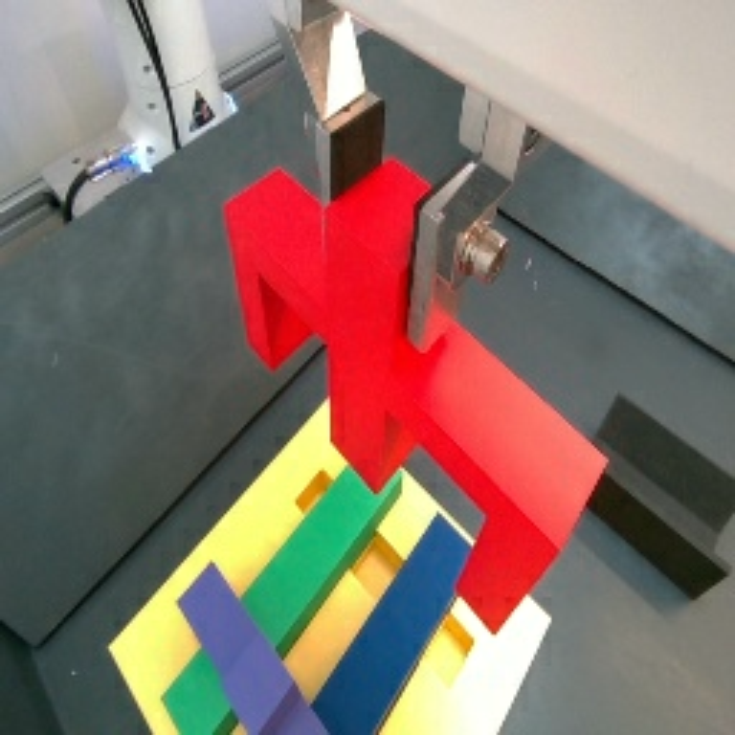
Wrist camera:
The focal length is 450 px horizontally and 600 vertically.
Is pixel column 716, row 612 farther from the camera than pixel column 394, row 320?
yes

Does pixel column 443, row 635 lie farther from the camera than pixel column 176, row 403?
no

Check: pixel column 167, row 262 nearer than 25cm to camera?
no

